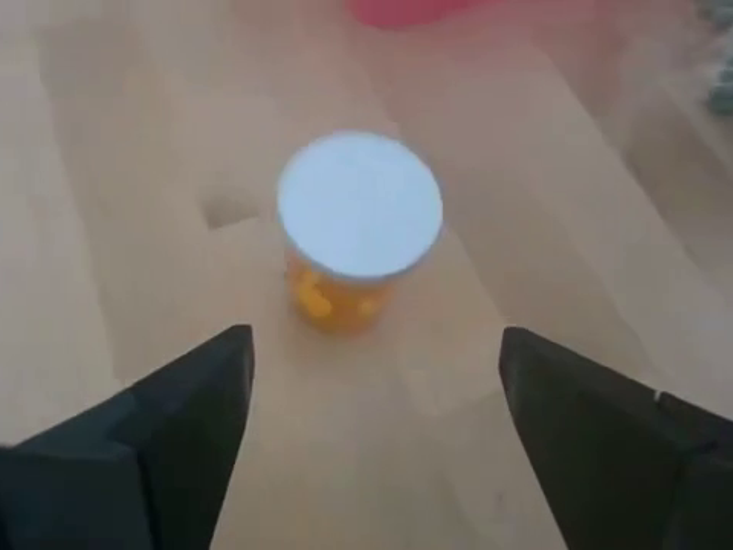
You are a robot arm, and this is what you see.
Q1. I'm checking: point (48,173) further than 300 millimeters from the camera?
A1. no

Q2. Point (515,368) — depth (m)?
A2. about 0.099 meters

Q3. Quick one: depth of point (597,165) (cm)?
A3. about 23.6 centimeters

